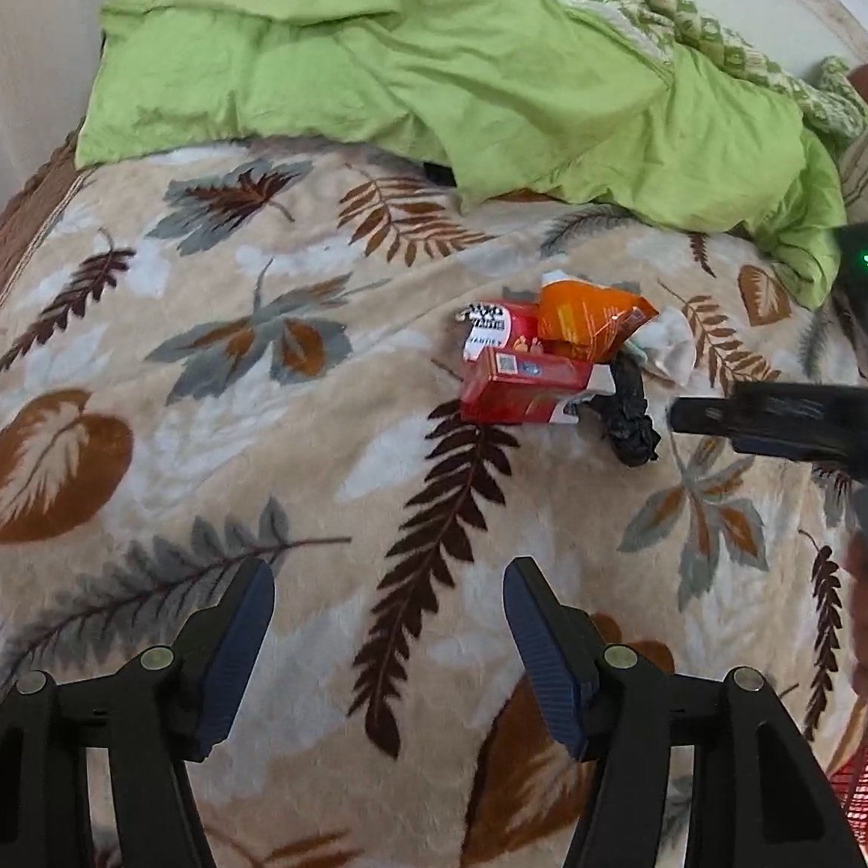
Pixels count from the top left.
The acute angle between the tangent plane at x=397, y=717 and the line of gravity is 90 deg.
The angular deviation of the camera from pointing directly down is 31 deg.
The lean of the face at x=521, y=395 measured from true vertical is 4 deg.
